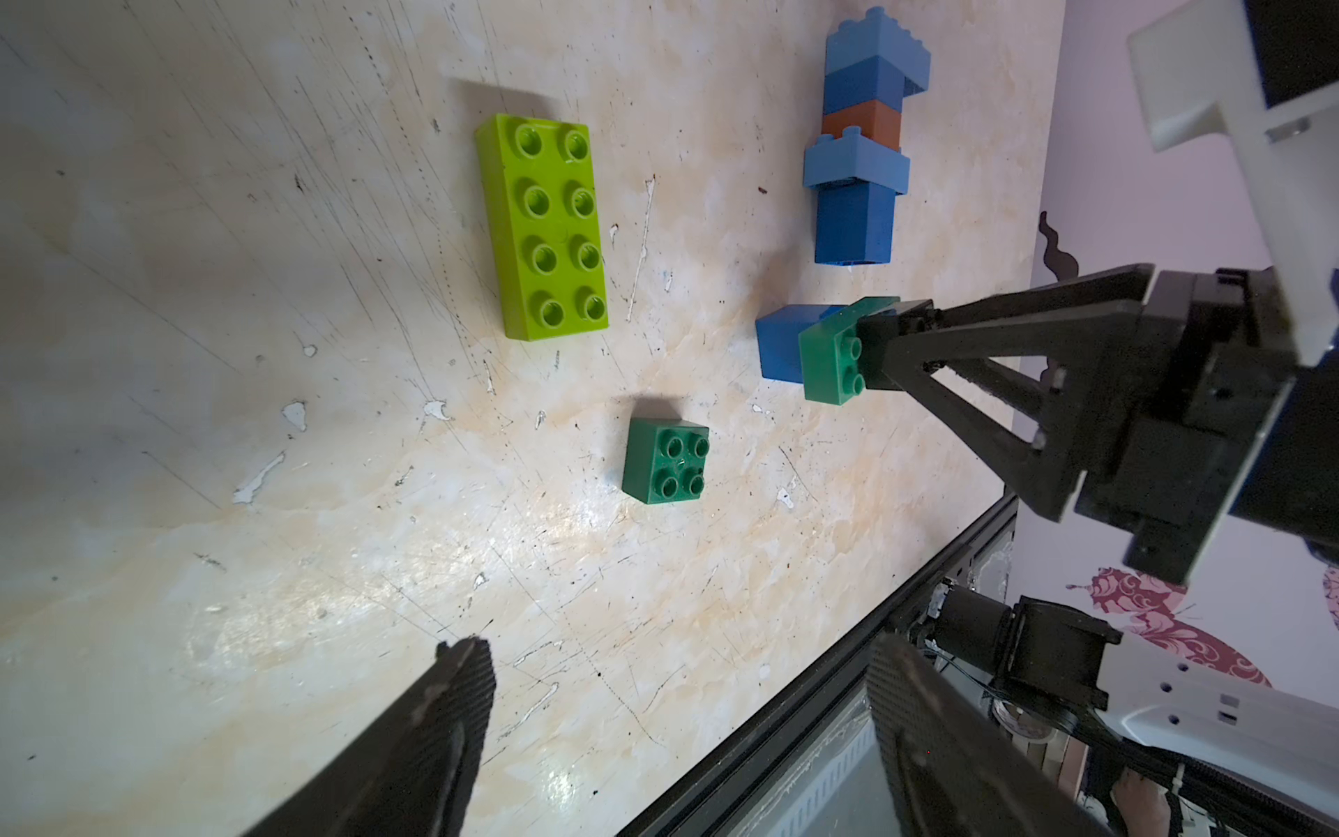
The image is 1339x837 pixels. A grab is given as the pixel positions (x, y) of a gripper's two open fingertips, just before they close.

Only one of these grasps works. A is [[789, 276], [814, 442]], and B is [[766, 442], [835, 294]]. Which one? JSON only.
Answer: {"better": "A", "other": "slips"}

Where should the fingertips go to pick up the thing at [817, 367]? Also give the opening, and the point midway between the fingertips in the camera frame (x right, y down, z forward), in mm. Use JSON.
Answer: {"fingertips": [[798, 407], [863, 271]], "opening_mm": 78, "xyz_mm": [76, -30, 224]}

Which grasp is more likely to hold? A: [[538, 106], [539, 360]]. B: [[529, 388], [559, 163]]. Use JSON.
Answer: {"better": "A", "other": "finger_hits_object"}

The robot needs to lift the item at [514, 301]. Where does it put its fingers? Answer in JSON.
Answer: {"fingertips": [[459, 239], [605, 235]]}

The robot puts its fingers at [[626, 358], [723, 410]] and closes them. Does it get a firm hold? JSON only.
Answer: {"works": false, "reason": "misses"}

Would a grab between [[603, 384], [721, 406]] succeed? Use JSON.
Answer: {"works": false, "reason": "slips"}

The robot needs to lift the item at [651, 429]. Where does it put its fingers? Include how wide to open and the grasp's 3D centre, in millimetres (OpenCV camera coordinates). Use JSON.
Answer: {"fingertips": [[590, 467], [710, 471]], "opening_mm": 71, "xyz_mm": [-8, 28, 213]}

